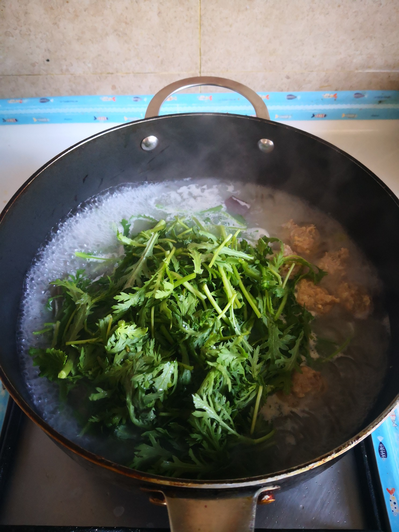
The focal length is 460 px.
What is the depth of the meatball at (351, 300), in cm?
36.9
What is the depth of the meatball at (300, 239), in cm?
39.7
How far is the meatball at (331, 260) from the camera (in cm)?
38.8
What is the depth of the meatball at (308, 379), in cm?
32.6
